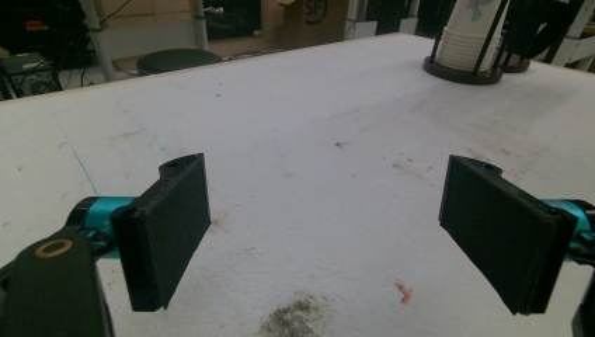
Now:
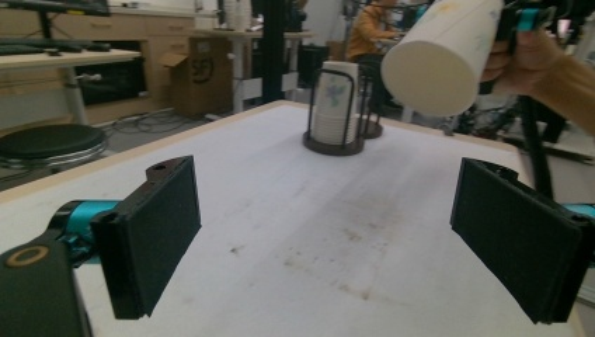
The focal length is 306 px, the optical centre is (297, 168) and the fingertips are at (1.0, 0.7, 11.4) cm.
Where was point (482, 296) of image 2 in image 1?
out of view
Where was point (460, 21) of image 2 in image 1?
out of view
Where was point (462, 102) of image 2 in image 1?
out of view
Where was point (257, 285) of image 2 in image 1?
[361, 177]
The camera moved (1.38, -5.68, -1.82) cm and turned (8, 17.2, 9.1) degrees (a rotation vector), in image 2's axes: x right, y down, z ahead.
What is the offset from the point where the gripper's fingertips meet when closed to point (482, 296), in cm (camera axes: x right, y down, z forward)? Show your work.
Same point in image 1: out of view, so can't triangulate
Depth ~ 24.4 cm
Right of the camera ~ 14.9 cm
Down from the camera ~ 10.4 cm
From the fingertips = (right, down, depth) - fingertips = (14.9, 10.4, 24.4) - (1.0, 0.7, 11.4) = (13.9, 9.7, 13.0) cm
Between the fingers? no
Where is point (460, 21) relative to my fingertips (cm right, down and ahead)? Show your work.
Same point in image 1: out of view, so can't triangulate
Depth ~ 20.2 cm
Right of the camera ~ 10.9 cm
Down from the camera ~ -9.8 cm
From the fingertips = (right, down, depth) - fingertips = (10.9, -9.8, 20.2) - (1.0, 0.7, 11.4) = (9.9, -10.5, 8.8) cm
Between the fingers? no
